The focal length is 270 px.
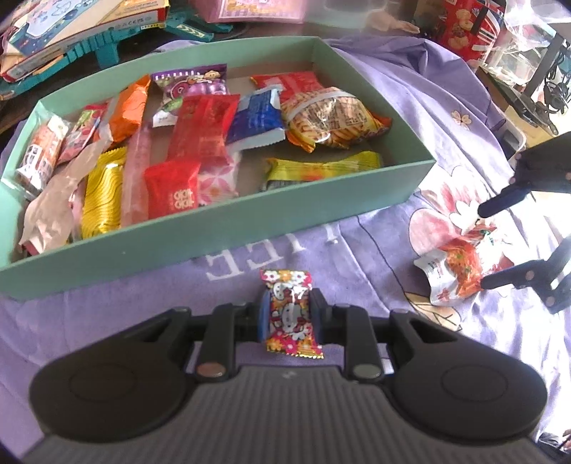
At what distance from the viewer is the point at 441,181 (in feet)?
0.817

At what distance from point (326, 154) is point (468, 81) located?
0.405 metres

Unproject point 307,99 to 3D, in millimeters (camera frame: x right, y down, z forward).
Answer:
(18, -121, 224)

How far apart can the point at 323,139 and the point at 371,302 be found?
0.135m

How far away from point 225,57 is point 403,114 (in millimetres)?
237

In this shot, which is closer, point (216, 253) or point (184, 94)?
point (216, 253)

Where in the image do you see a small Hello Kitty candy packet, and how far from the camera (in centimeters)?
(291, 314), 13.9 centimeters

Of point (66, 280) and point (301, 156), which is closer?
point (66, 280)

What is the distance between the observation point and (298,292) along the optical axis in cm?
14.6

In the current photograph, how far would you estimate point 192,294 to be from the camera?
168mm

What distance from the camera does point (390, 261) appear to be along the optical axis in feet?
0.646

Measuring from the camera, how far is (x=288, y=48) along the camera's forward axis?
0.929ft

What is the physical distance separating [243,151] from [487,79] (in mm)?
621

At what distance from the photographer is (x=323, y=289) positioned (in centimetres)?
18.1

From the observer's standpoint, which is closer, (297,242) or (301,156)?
(297,242)

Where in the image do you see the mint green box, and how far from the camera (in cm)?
(221,221), 15.3 cm

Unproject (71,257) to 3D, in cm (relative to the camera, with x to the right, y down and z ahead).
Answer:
(-13.3, 1.6, 12.2)

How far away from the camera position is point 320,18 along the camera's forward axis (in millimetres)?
428

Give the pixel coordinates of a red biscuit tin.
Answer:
(464, 28)

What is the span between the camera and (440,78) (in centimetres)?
38.8
